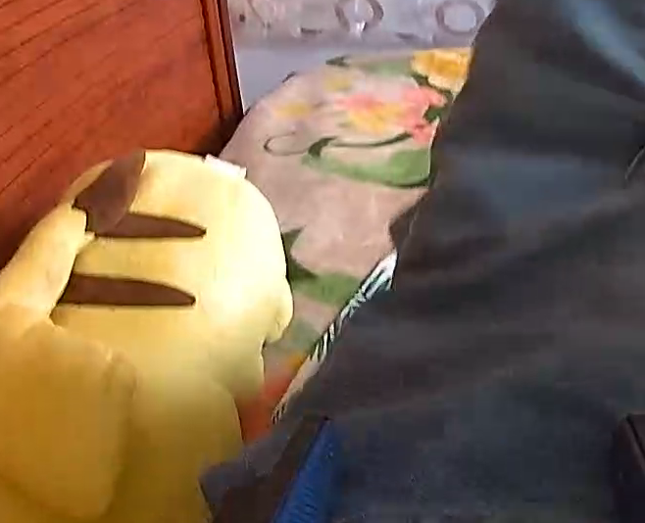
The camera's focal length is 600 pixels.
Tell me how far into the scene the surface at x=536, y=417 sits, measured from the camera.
Maybe 12 cm.

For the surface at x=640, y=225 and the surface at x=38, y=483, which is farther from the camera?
That would be the surface at x=38, y=483.

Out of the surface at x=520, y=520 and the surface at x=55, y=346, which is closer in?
The surface at x=520, y=520 is closer to the camera.

